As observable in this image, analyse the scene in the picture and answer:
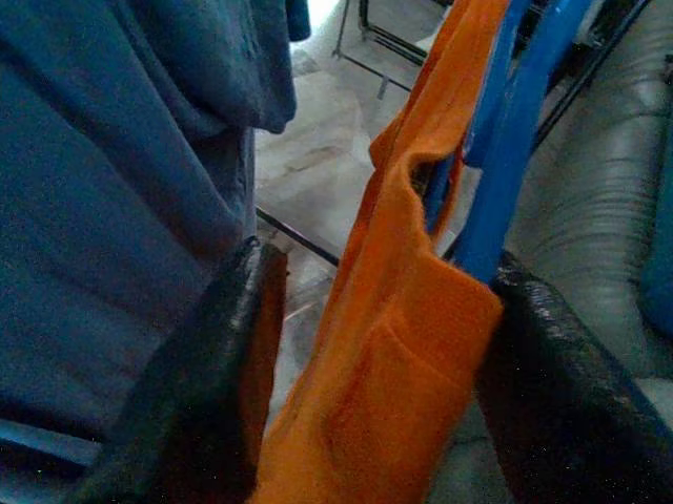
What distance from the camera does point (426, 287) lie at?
64mm

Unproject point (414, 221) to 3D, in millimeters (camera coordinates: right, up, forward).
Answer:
(13, 4, 73)

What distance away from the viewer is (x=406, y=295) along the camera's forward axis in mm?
66

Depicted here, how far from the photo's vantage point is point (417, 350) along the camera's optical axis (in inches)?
2.49

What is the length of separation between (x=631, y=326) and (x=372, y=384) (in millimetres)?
516

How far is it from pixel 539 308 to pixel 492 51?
58 mm

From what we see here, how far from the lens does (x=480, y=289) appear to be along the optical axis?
0.064 m

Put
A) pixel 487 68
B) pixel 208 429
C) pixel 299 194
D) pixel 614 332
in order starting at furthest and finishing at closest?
pixel 299 194
pixel 614 332
pixel 487 68
pixel 208 429

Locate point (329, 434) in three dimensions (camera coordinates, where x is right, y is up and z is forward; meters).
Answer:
(-0.001, -0.033, 0.074)

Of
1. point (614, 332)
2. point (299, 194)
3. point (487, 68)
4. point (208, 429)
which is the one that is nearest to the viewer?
point (208, 429)

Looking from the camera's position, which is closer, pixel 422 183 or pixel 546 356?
pixel 546 356

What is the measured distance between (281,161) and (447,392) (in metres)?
1.027

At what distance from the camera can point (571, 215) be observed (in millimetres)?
654

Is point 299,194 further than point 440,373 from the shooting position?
Yes

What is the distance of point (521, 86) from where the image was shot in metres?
0.072

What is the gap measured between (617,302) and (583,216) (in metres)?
0.181

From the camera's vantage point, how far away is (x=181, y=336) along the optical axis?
0.066 metres

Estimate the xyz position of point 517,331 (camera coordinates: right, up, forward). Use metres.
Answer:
(0.028, -0.013, 0.067)

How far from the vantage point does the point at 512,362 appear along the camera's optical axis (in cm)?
6.8

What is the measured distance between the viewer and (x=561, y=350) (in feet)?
0.201

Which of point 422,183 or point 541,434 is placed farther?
point 422,183
